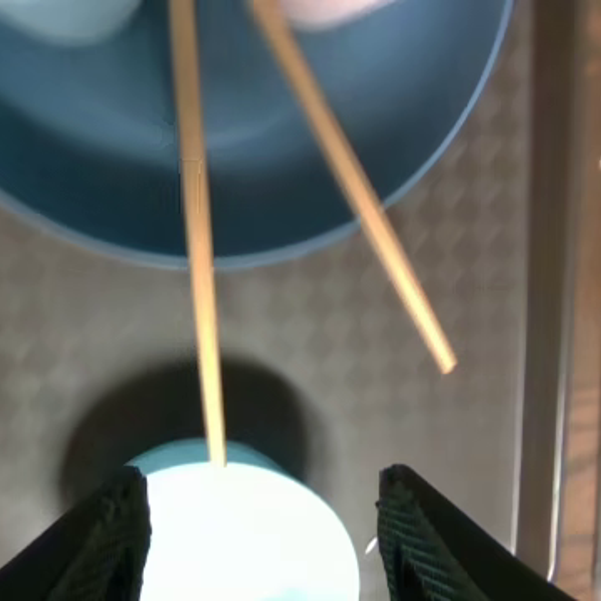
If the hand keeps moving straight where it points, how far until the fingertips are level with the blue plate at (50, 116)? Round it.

Roughly 13cm

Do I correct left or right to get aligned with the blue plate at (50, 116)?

Left

